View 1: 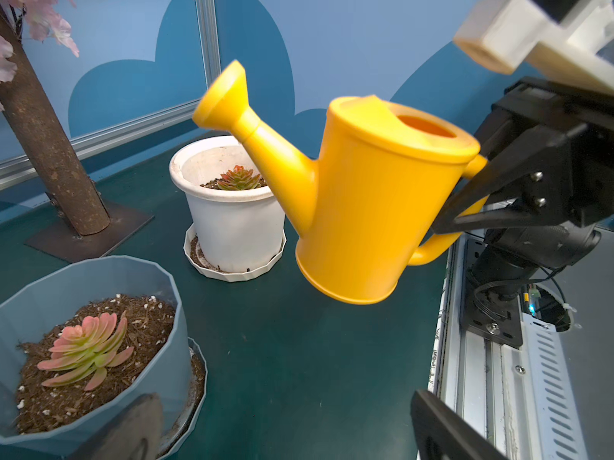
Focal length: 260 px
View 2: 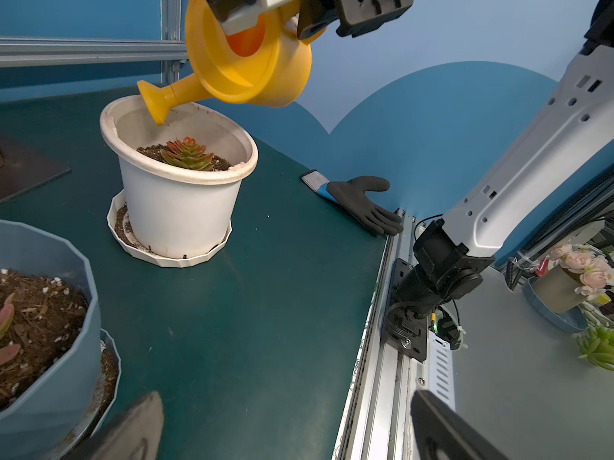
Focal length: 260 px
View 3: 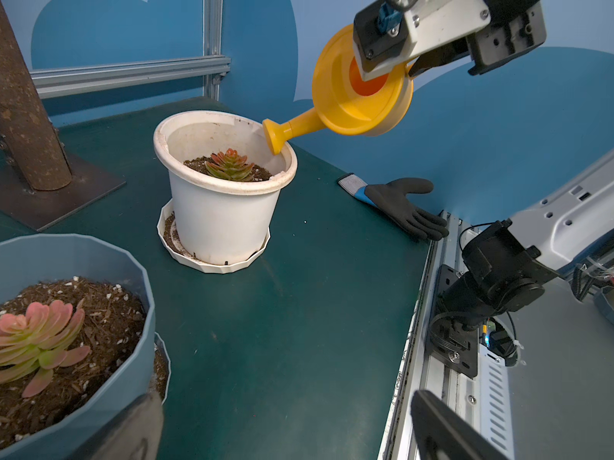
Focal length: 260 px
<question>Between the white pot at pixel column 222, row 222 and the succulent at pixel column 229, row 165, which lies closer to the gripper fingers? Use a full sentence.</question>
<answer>If you compare the white pot at pixel column 222, row 222 and the succulent at pixel column 229, row 165, the one nearest the gripper jaws is the white pot.</answer>
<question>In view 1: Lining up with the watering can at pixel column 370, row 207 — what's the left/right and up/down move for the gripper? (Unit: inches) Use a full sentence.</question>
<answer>The horizontal and vertical correction to target the watering can at pixel column 370, row 207 is 2.0 in to the right and 1.5 in up.</answer>
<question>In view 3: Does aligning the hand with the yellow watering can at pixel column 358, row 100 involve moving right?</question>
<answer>yes</answer>
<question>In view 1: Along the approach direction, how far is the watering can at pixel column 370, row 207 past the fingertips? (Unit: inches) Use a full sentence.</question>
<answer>Counting only the direction the gripper points, the watering can at pixel column 370, row 207 is ahead of the jaw tips by 3.5 in.</answer>
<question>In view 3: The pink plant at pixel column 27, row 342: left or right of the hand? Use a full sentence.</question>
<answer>The pink plant at pixel column 27, row 342 lies to the gripper's left.</answer>
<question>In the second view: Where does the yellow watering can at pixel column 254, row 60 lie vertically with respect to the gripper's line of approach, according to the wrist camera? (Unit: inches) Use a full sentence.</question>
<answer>To bring the jaws onto the yellow watering can at pixel column 254, row 60 vertically in the wrist view, the gripper should travel 4.9 in up.</answer>
